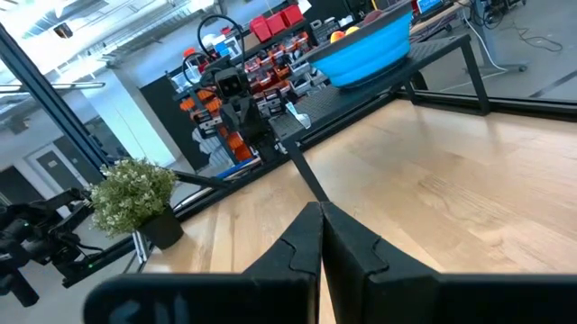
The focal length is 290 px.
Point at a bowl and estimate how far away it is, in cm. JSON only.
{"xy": [352, 59], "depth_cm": 43.9}
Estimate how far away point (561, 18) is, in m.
3.11
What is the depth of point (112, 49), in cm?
438.7
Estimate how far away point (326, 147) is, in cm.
71.9
